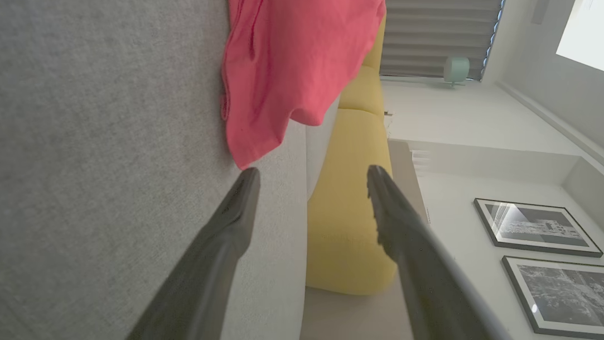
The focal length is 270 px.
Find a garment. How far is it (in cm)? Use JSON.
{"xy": [295, 39], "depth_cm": 17.1}
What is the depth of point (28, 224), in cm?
9.5
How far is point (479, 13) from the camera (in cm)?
323.0
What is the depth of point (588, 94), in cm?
220.0
